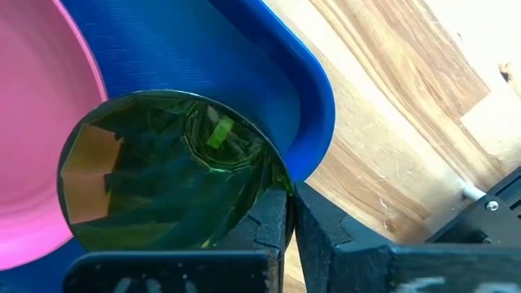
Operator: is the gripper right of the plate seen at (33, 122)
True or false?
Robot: True
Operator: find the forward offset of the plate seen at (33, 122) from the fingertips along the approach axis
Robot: 3.4 inches in the pointing direction.
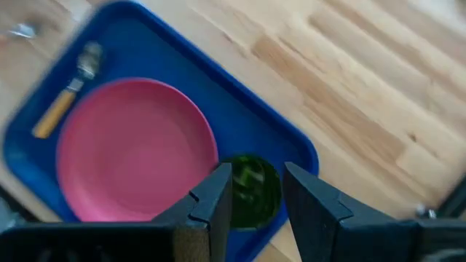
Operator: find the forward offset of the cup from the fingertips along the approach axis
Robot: 7.4 inches in the pointing direction.
